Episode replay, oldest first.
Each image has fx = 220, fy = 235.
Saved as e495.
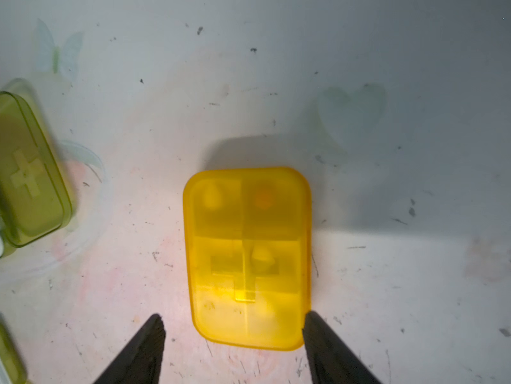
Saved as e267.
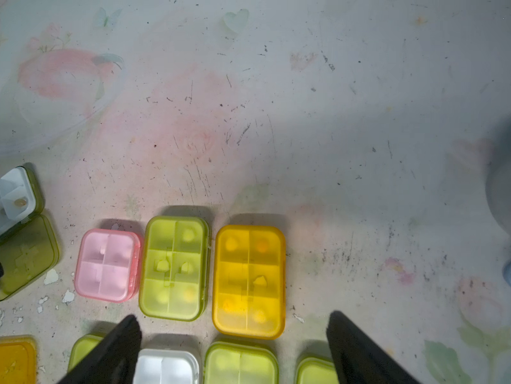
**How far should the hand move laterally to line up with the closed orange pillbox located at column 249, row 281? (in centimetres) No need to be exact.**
right: 2 cm

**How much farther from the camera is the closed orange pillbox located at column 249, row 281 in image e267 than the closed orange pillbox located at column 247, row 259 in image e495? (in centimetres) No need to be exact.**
9 cm

